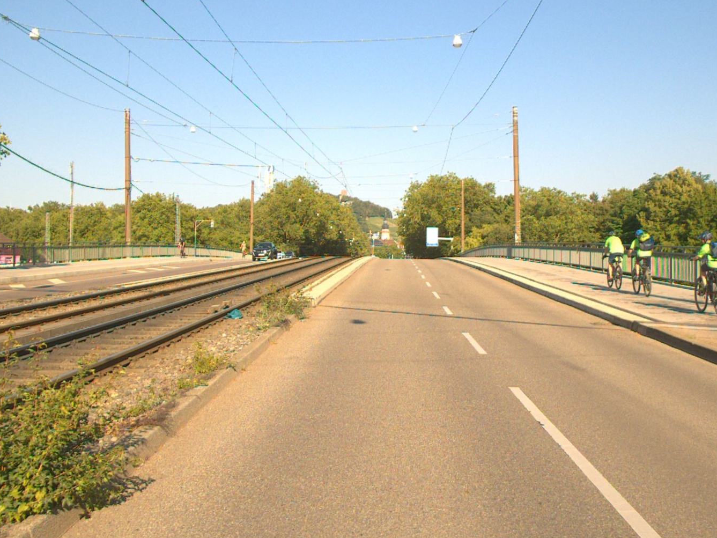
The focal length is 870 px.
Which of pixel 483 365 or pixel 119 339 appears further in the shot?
pixel 119 339

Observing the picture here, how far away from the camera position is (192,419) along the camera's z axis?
7.81m

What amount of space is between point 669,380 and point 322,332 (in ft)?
22.0

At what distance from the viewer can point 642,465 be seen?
631cm

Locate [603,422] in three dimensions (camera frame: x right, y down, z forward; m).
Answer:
(2.21, 1.33, 7.77)

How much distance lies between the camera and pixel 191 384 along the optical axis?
28.5 feet

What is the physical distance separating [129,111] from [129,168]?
4.28 meters

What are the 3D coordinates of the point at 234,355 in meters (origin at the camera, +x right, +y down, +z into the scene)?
(-1.49, 0.99, 10.60)

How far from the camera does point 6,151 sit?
3976 centimetres

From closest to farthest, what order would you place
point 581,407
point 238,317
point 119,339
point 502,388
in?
point 581,407
point 502,388
point 119,339
point 238,317

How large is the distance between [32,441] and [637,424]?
16.7 ft

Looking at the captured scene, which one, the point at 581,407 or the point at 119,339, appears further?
the point at 119,339

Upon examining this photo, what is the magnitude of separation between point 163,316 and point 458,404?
10.8 meters

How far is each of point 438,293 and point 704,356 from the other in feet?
45.9

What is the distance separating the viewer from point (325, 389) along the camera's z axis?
942 centimetres

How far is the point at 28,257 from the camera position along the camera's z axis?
162ft

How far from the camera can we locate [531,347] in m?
13.4

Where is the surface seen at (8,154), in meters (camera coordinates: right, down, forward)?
(-15.77, -4.93, 39.90)

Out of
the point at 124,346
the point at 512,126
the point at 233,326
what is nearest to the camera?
the point at 124,346

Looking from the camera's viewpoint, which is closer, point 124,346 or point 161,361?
point 161,361

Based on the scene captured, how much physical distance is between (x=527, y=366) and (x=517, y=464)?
17.5 ft

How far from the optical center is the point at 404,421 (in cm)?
775

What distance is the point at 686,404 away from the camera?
8691 mm
